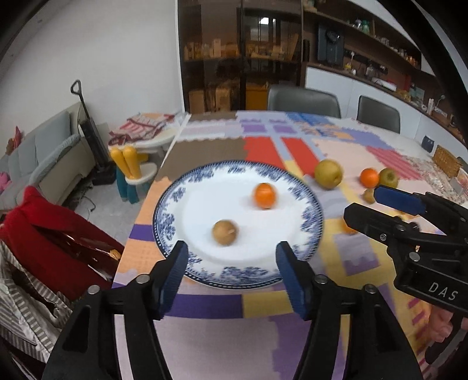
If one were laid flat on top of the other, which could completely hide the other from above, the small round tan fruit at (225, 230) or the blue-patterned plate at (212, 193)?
The blue-patterned plate.
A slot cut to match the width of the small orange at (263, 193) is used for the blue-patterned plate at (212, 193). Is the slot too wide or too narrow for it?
Too narrow.
